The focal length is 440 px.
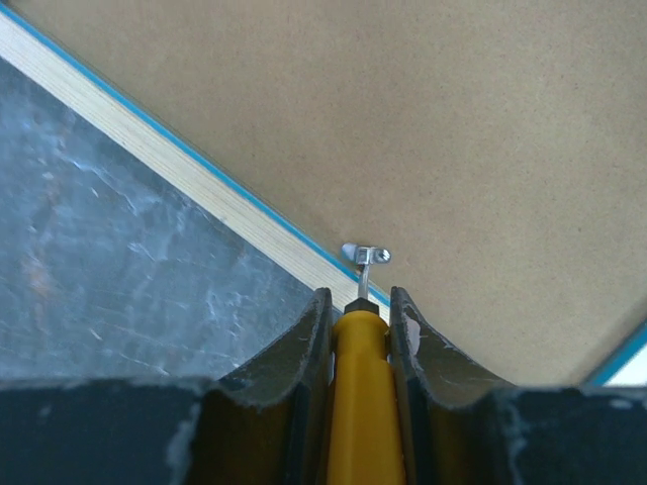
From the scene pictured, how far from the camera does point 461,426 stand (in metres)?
0.032

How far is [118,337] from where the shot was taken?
0.229m

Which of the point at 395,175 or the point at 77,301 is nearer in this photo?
the point at 395,175

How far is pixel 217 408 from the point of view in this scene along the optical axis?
0.115ft

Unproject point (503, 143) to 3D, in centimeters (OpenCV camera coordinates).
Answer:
(7.6, -4.2, 17.7)

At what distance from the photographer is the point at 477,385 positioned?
7.1 cm

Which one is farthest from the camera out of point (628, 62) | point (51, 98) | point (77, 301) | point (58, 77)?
point (77, 301)

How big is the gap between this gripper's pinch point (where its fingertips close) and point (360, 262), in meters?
0.048

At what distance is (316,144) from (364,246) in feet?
0.159

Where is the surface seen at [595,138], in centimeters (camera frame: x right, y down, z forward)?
(11.4, -4.4, 17.2)

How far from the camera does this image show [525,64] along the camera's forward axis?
6.64 inches

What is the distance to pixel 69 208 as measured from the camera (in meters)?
0.216

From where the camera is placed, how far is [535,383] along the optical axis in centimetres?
20.2

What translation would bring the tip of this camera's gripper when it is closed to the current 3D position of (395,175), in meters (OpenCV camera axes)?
(0.018, -0.048, 0.037)

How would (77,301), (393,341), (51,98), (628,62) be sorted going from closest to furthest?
1. (393,341)
2. (628,62)
3. (51,98)
4. (77,301)

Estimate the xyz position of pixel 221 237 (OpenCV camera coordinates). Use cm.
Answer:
(-4.7, -0.2, 21.1)

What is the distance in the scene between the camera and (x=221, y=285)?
0.217 meters

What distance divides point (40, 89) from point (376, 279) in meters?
0.170

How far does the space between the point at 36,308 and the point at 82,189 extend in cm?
6.7

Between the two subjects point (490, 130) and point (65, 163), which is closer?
point (490, 130)

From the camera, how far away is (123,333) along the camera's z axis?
0.748ft

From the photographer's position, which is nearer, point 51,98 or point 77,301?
point 51,98

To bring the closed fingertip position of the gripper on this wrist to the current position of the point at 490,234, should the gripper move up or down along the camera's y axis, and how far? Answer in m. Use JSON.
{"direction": "up", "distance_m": 0.022}

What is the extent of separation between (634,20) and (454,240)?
113mm

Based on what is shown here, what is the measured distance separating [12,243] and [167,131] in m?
0.100

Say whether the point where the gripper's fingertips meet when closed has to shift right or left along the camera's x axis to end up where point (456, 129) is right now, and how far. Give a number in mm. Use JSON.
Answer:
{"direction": "right", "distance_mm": 42}

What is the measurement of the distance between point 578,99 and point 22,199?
252 mm
